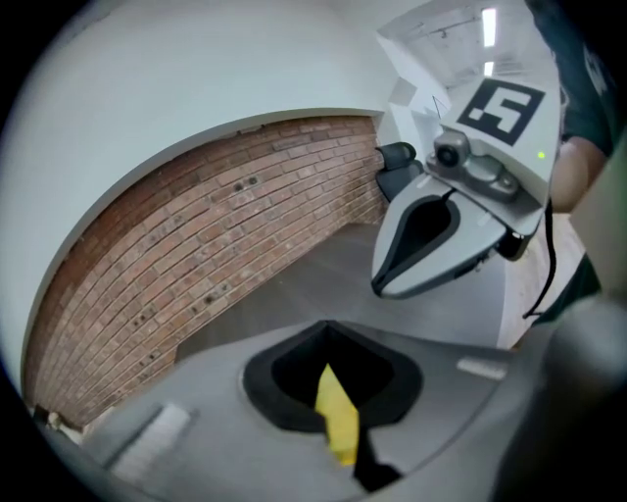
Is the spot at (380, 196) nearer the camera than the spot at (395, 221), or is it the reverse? spot at (395, 221)
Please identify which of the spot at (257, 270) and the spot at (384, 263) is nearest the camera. spot at (384, 263)
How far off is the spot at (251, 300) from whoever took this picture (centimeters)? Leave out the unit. 61.6
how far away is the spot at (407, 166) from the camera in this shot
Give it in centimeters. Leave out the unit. 82.9
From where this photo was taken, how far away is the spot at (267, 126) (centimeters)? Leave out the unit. 57.9
